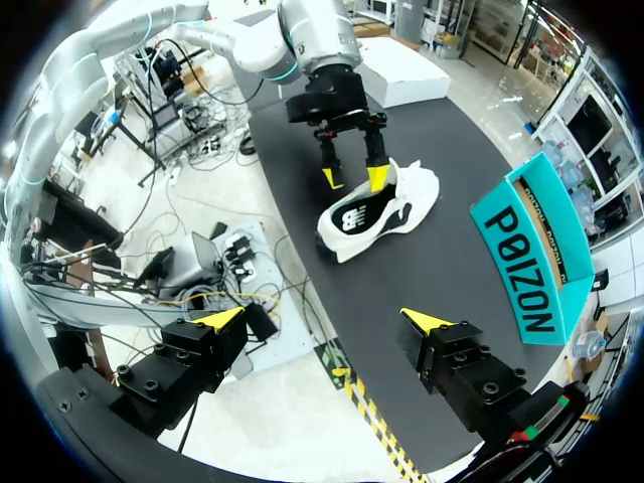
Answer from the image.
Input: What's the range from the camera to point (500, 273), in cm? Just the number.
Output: 37
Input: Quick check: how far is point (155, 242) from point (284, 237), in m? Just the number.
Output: 1.13
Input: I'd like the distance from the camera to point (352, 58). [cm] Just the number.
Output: 22
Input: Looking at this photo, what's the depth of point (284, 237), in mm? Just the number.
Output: 1221
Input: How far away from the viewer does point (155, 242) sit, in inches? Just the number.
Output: 52
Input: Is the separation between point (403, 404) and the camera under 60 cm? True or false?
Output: True
